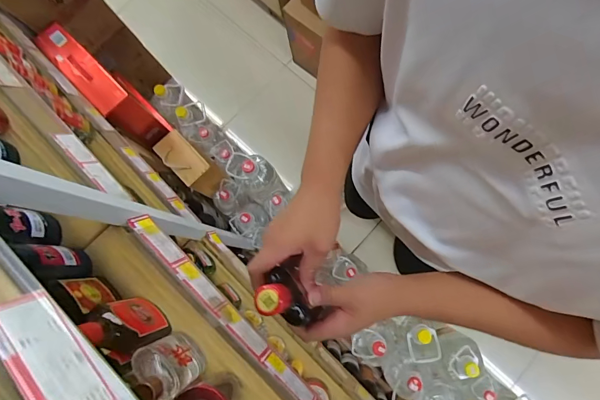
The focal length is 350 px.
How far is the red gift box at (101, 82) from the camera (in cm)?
111.4
